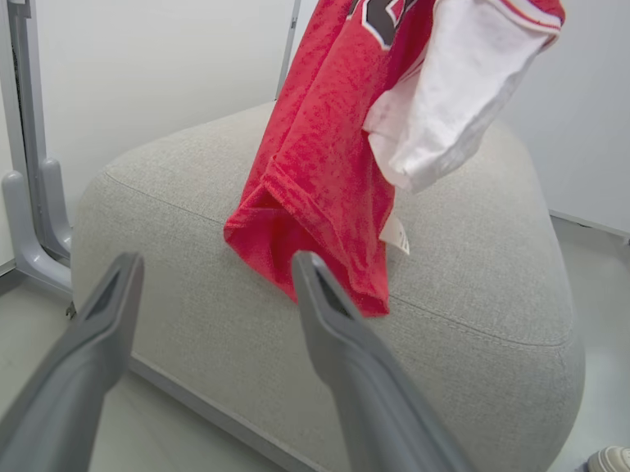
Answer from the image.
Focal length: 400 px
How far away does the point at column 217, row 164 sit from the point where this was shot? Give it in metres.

0.464 metres

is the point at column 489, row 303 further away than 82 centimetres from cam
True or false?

False

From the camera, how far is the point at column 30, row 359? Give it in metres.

0.554 metres

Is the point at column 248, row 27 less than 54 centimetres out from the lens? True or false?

False

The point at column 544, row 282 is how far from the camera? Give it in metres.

0.408 metres

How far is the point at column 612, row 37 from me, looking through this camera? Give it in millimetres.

1202 millimetres

